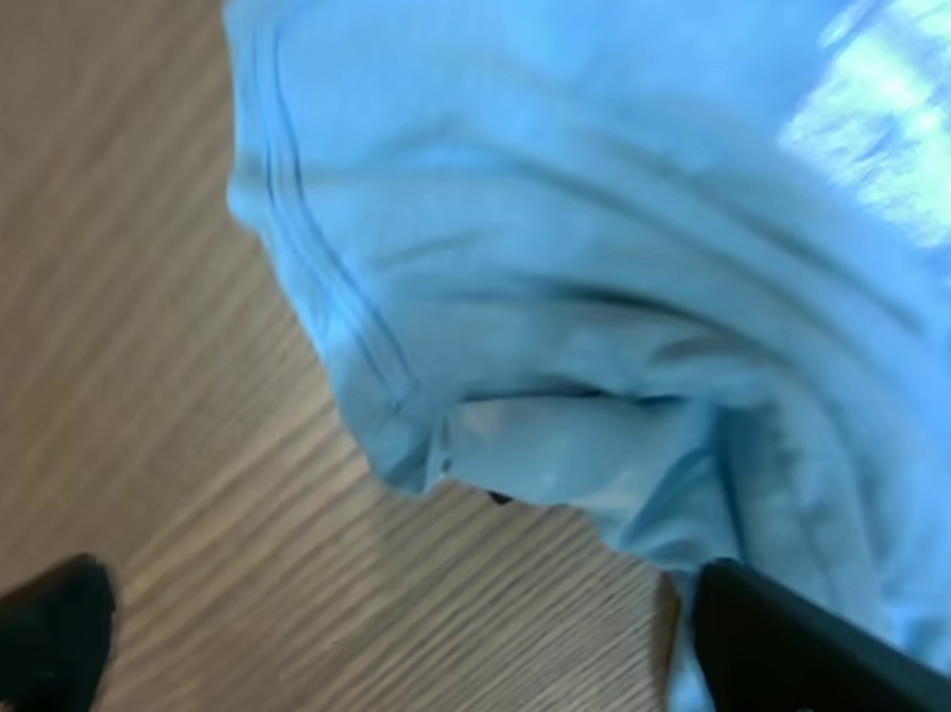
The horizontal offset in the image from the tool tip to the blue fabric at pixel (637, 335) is 6.3 cm right.
